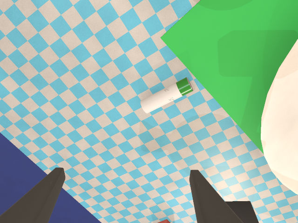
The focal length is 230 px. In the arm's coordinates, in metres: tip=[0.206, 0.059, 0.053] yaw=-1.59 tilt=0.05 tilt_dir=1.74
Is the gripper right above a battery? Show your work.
Battery: pixel (166, 95)
Going straight down, the gripper lands at: (142, 90)
Gap right in the image: about 0.024 m
Gap up in the image: about 0.002 m
Image right, in the arm's axes = (cos(yaw), sin(yaw)) = (cos(-1.59), sin(-1.59)) = (-0.019, -1.000)
Image up, in the arm's axes = (-sin(yaw), cos(yaw)) = (1.000, -0.019)
Move = gap right * image right + gap up * image up = 0.024 * (-0.019, -1.000) + 0.002 * (1.000, -0.019) = (0.002, -0.024) m
Goal = tip + move = (0.206, 0.059) + (0.002, -0.024) = (0.208, 0.035) m
Length of the move = sqrt(0.002^2 + (-0.024)^2) = 0.024 m
Lined up (within 0.02 m)? 0.024 >= 0.02, so no
